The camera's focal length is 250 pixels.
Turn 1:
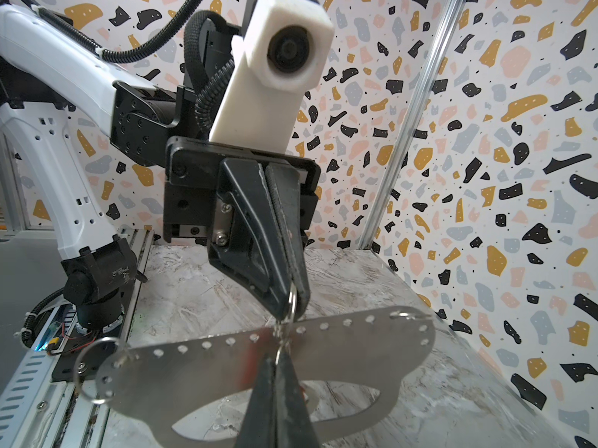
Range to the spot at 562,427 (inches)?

20.3

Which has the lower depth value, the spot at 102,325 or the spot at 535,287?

spot at 102,325

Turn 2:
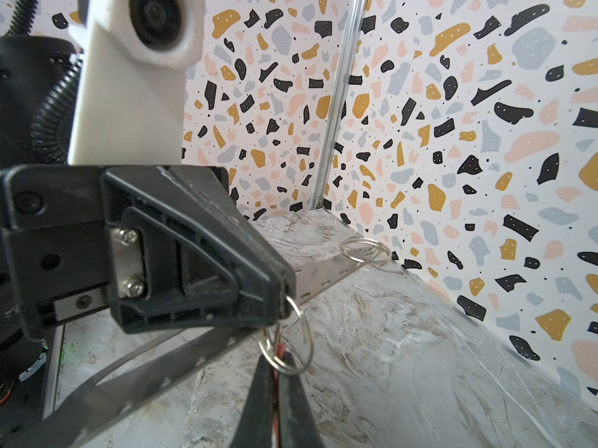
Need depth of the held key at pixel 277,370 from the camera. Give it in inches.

3.3

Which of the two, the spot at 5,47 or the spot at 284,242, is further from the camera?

spot at 284,242

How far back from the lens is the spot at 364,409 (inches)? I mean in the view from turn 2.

15.1

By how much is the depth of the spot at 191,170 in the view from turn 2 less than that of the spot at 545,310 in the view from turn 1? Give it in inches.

17.1

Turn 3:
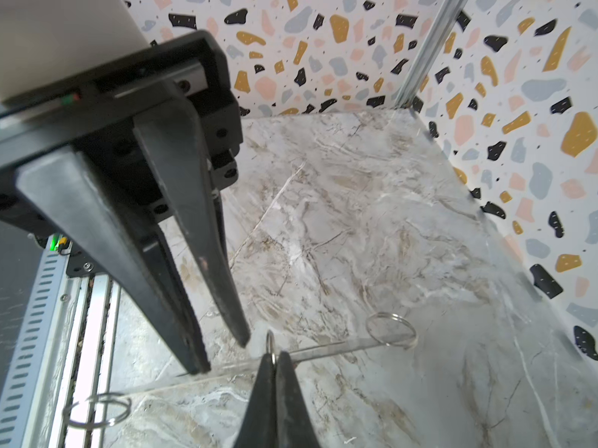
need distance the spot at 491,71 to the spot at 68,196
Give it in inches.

29.1

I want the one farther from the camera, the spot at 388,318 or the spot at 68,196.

spot at 388,318

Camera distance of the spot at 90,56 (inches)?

3.2

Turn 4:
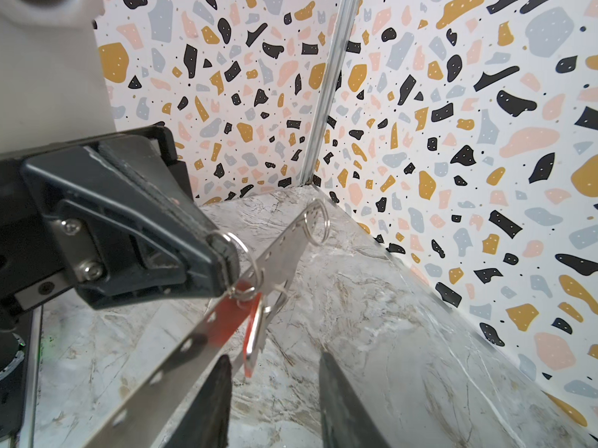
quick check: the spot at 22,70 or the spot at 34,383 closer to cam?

spot at 22,70

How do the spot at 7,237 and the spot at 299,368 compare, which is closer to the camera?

spot at 7,237

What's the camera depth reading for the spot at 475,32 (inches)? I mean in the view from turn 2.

20.9

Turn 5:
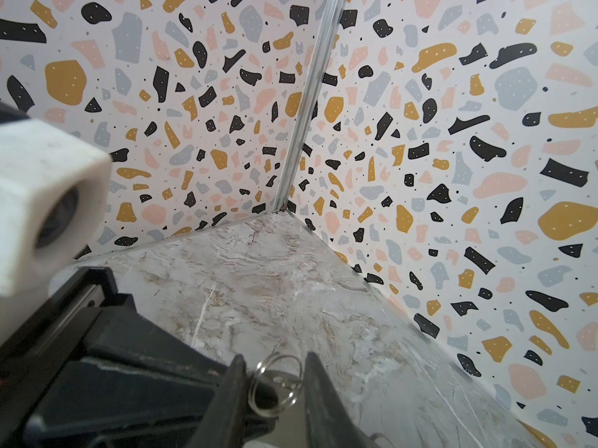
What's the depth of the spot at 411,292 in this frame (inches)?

25.7

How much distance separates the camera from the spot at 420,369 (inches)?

21.3

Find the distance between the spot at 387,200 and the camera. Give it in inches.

25.6

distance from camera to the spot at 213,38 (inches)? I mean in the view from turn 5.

19.6

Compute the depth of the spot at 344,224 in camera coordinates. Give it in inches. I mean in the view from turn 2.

34.0

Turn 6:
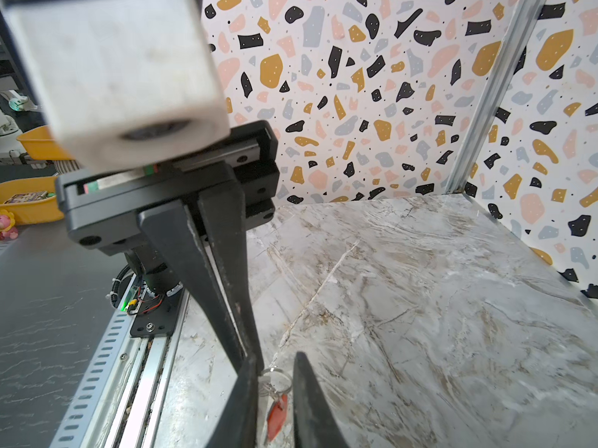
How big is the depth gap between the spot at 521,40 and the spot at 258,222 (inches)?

16.9

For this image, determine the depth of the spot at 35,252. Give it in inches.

21.0

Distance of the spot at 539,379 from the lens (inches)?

15.4

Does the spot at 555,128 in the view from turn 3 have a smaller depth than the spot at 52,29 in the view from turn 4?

No.

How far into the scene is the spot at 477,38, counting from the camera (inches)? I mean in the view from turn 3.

22.9

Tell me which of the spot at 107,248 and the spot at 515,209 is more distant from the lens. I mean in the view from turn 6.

spot at 515,209

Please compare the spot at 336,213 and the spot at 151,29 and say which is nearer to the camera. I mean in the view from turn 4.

spot at 151,29

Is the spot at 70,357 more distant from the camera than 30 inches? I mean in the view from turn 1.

No.

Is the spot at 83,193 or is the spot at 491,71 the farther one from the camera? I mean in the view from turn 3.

spot at 491,71

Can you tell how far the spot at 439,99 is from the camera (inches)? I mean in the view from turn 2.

23.6

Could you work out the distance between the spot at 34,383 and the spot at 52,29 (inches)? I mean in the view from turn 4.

17.4

